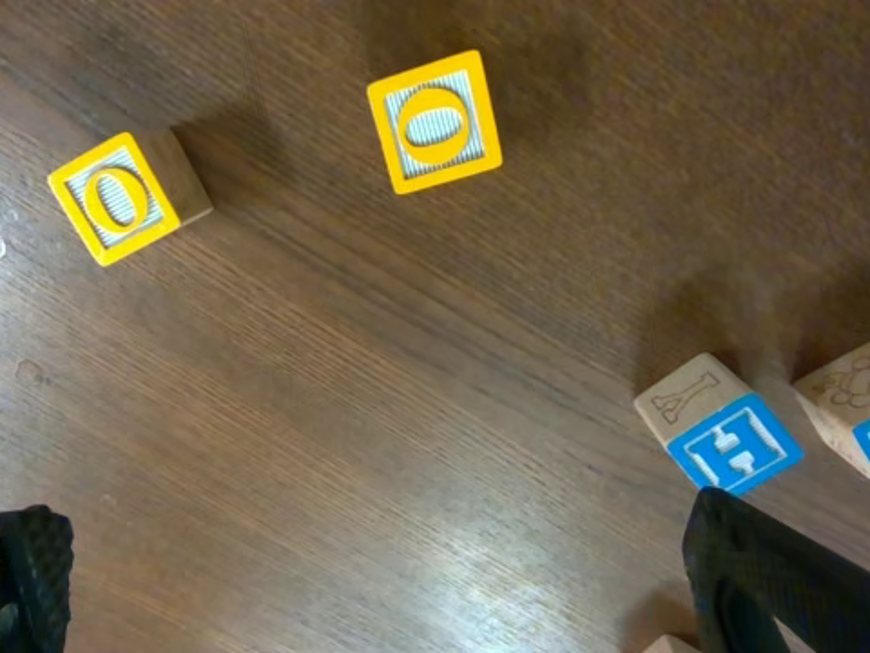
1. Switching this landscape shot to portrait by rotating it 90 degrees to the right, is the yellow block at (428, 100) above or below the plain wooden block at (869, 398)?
above
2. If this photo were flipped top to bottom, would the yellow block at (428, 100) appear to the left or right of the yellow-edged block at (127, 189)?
right
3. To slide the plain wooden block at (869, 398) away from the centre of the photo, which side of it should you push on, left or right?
left
